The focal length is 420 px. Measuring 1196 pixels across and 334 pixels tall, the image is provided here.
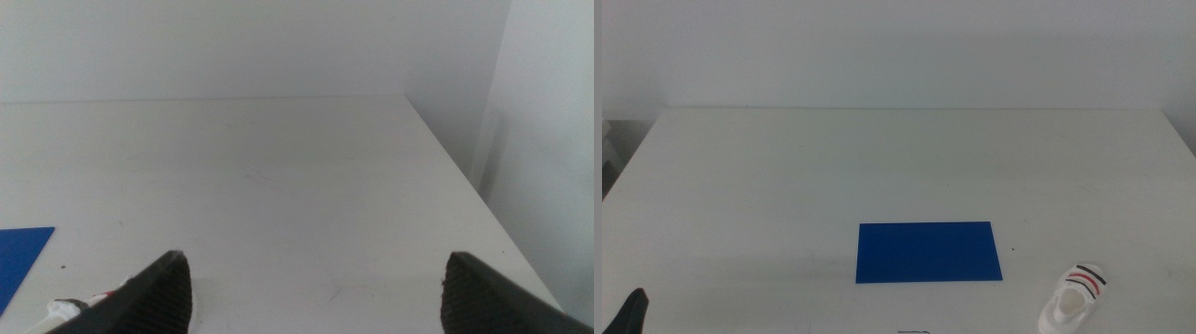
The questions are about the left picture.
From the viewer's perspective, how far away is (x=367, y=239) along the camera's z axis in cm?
37.1

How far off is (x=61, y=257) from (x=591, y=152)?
534mm

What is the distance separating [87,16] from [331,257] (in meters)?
0.470

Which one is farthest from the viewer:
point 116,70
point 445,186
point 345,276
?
point 116,70

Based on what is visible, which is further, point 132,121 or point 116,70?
point 116,70

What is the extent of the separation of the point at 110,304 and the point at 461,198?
1.327 ft

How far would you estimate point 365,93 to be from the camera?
66.2cm

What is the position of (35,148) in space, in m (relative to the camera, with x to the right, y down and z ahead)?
(-0.300, -0.021, 0.484)

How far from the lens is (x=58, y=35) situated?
579mm

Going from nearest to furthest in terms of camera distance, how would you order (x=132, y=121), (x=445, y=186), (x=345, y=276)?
(x=345, y=276), (x=445, y=186), (x=132, y=121)

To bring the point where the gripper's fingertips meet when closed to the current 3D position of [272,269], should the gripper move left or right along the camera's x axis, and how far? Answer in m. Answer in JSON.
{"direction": "left", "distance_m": 0.026}

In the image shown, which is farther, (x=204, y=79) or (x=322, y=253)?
(x=204, y=79)

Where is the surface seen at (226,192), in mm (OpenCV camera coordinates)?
(-72, 26, 423)

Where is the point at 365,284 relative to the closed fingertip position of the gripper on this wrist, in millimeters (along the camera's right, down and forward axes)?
(46, 60, 206)

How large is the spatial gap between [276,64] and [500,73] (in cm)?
33.7

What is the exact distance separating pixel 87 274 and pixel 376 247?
0.232 metres

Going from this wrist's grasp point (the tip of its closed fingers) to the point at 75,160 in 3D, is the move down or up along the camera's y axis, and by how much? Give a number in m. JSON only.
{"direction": "up", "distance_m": 0.038}

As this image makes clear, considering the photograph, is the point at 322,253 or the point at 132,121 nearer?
the point at 322,253

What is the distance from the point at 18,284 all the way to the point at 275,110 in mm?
377

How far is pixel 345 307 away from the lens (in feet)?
1.000

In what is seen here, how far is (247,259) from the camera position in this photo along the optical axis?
0.344 m

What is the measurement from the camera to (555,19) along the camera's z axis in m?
0.515

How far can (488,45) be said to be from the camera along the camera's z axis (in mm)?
637

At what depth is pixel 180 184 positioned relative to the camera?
0.433 meters

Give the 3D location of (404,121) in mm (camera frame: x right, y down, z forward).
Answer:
(151, -64, 593)

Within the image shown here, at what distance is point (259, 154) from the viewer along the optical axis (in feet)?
1.616

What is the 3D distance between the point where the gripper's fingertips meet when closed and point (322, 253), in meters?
0.239
